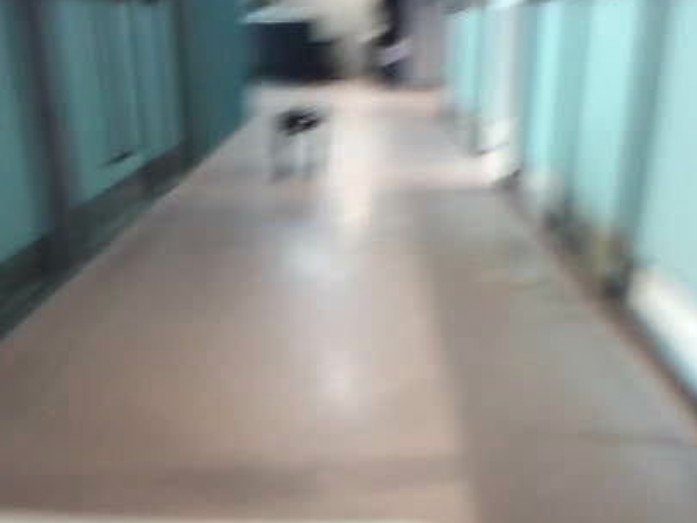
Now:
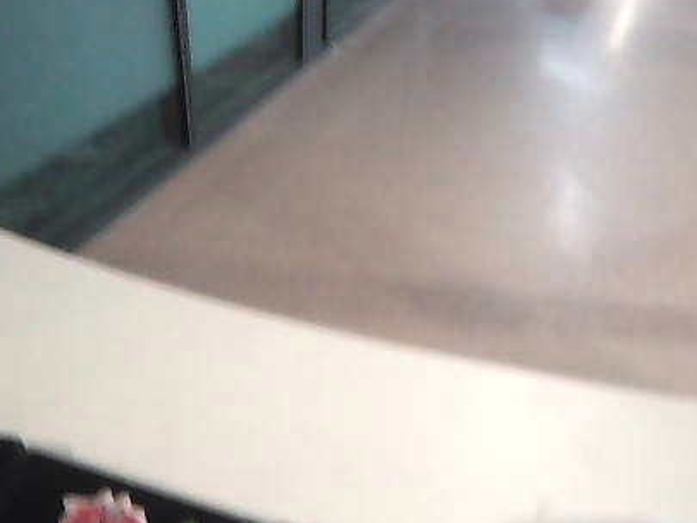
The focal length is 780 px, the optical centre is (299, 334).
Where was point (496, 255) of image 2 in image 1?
[259, 433]
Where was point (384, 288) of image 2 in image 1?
[158, 479]
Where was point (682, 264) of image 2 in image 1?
[415, 418]
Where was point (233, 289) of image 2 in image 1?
[3, 507]
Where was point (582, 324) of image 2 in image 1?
[340, 483]
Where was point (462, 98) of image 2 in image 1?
[214, 297]
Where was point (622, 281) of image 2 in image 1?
[368, 440]
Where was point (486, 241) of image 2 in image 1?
[248, 422]
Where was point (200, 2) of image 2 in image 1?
out of view
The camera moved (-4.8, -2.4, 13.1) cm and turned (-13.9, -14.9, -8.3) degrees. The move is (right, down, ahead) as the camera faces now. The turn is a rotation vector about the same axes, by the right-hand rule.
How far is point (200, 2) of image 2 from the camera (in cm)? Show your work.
Match in image 1: out of view, so can't triangulate
Estimated depth ≈ 228.2 cm
